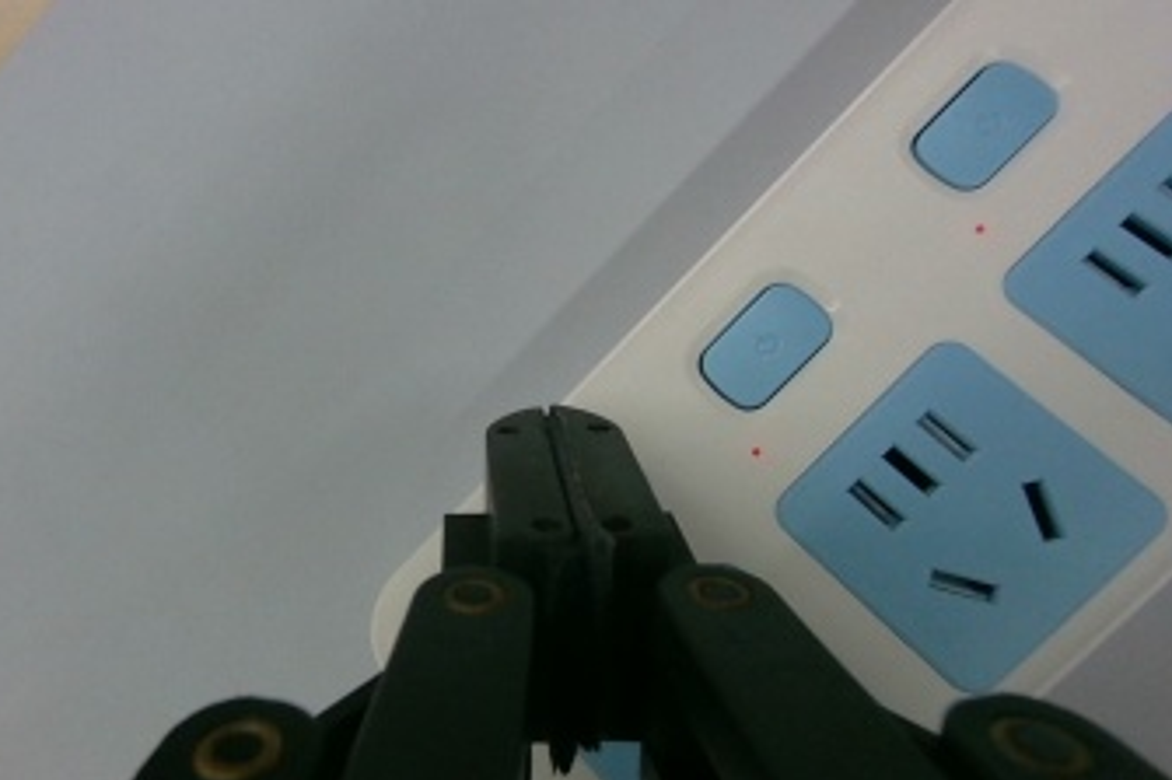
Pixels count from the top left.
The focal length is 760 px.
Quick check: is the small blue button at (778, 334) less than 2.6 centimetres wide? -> yes
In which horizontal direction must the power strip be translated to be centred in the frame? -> left
